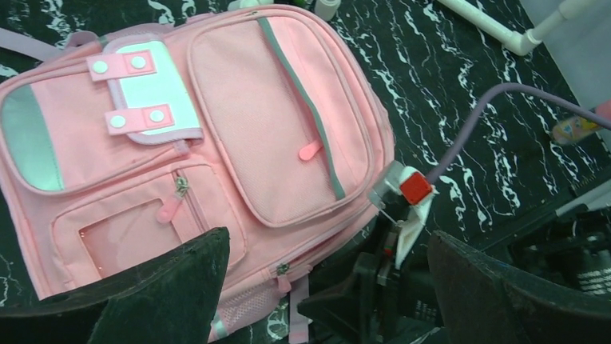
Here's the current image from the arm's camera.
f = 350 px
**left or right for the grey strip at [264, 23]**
left

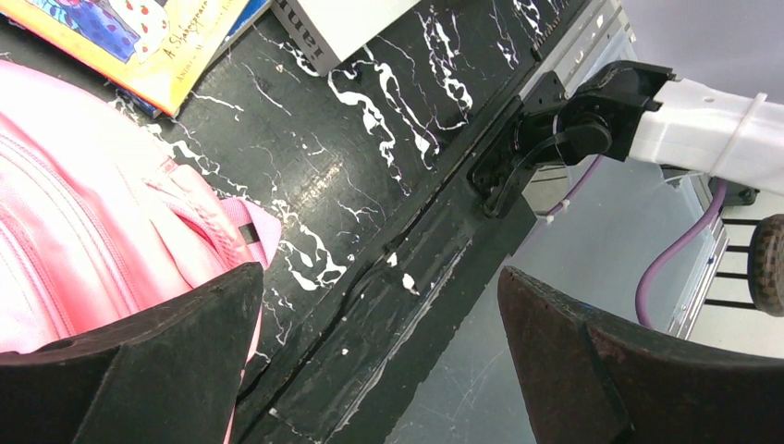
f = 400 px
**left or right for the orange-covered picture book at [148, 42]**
left

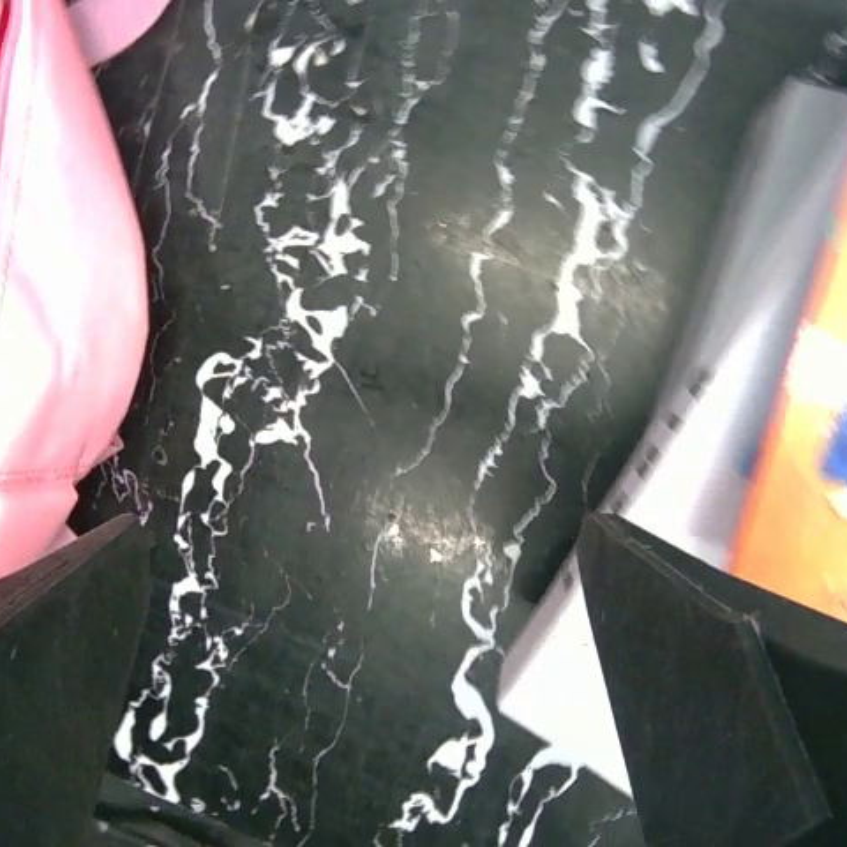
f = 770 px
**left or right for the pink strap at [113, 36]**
left

